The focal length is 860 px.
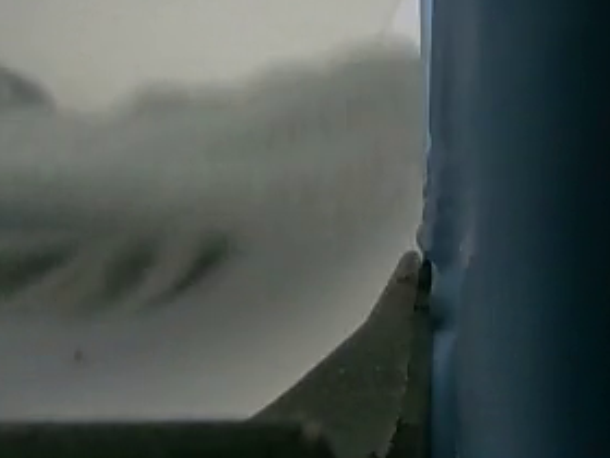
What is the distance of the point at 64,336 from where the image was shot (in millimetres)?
490

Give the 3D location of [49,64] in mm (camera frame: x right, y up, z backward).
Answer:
(-166, 108, -567)

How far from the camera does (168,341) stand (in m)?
0.478

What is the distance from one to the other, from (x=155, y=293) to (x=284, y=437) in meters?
0.458

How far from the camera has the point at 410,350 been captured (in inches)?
3.80

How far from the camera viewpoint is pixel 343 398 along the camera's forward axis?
8.4 cm

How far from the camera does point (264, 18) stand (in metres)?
0.556

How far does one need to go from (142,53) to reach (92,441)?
21.58 inches

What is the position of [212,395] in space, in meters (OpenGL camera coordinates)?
(-0.048, -0.085, -0.462)

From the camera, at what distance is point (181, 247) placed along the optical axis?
18.81 inches

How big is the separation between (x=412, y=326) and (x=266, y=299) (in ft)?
1.221

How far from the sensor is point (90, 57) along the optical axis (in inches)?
22.22

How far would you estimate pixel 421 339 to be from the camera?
0.100 m

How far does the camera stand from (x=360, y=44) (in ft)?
1.748

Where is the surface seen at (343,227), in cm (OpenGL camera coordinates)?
(2.0, 0.1, -47.4)
